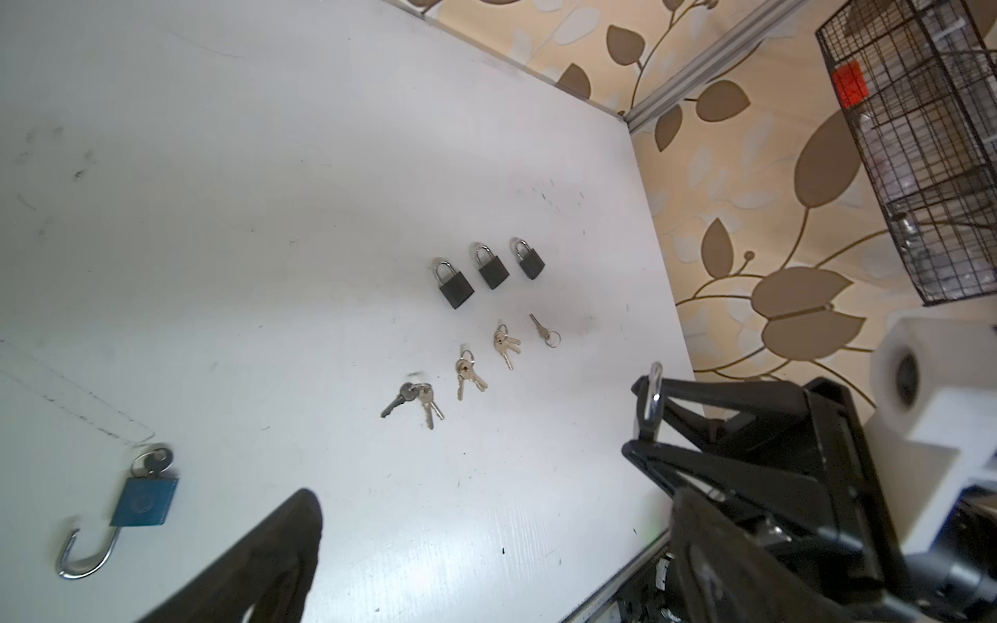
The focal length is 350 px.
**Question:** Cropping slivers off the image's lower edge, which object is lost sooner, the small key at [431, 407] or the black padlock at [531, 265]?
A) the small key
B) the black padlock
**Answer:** A)

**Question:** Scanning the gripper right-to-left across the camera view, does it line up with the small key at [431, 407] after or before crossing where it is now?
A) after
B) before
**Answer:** A)

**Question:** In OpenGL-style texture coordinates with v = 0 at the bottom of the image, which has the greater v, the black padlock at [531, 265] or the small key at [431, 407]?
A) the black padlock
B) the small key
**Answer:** A)

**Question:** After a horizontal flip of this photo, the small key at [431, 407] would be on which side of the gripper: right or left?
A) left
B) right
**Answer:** B)

